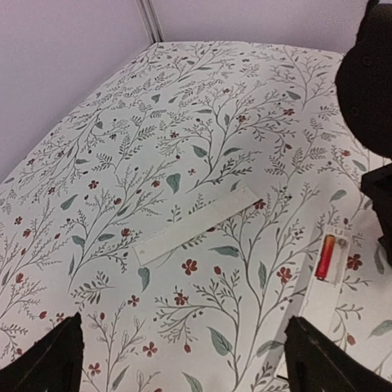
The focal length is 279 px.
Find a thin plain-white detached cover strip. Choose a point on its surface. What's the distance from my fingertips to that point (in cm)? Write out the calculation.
Where the fingertips would meet: at (184, 333), depth ~ 9.4 cm
Thin plain-white detached cover strip: at (198, 224), depth ~ 30.7 cm
Forward = object depth - fingertip depth = 30.7 - 9.4 = 21.3 cm
Right of the fingertips ~ 1.7 cm
Down from the fingertips ~ -1.6 cm
Total distance = sqrt(forward**2 + right**2 + down**2) = sqrt(21.3**2 + 1.7**2 + (-1.6)**2) = 21.4 cm
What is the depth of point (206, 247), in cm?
28.9
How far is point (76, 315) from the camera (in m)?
0.270
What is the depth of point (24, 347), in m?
0.254
